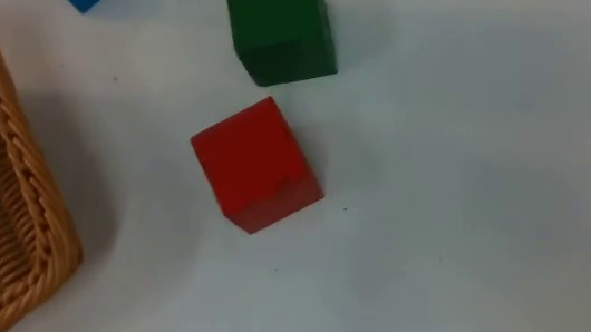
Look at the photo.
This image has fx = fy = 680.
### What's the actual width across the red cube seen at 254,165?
roughly 5.0cm

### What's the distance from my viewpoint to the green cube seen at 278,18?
The depth is 36.9cm.

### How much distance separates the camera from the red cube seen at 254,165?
34.9cm or so.

